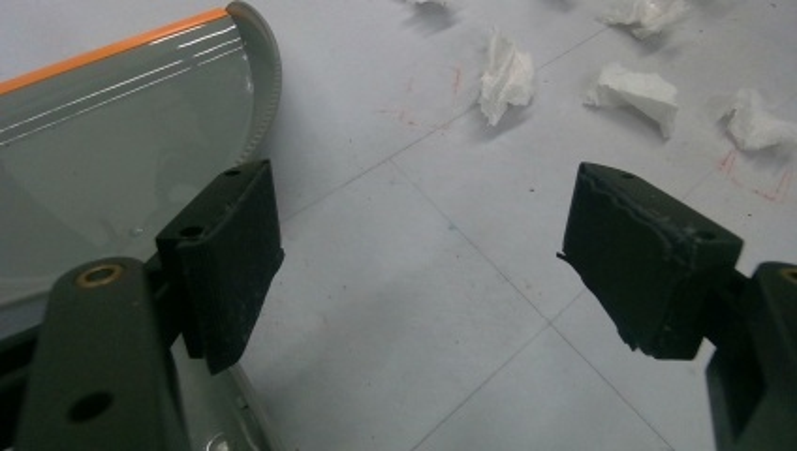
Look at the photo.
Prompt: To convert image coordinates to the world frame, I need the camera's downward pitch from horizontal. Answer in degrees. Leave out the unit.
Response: 60

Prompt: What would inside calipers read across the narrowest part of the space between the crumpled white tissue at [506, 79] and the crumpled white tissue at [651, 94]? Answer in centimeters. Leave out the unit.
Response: 2.9

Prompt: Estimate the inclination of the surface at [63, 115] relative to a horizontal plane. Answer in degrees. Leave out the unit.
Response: 6

